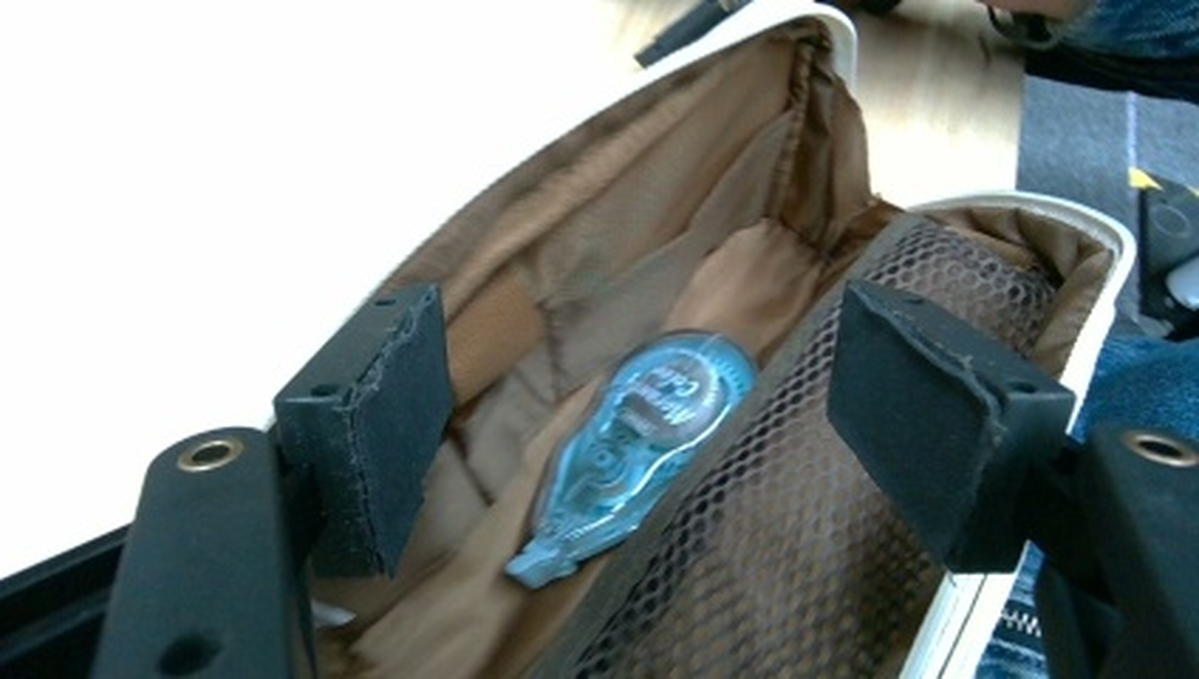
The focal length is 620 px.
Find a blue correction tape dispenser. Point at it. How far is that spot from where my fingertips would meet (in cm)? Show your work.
Where the fingertips would meet: pixel (654, 350), depth ≈ 11.2 cm
Blue correction tape dispenser: pixel (637, 437), depth ≈ 18.4 cm
Forward = object depth - fingertip depth = 18.4 - 11.2 = 7.2 cm
Right of the fingertips ≈ 0.1 cm
Down from the fingertips ≈ 2.7 cm
Straight-line distance = √(forward² + right² + down²) = √(7.2² + 0.1² + 2.7²) = 7.7 cm
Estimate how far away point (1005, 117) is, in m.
0.297
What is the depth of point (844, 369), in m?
0.103
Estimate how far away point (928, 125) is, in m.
0.288
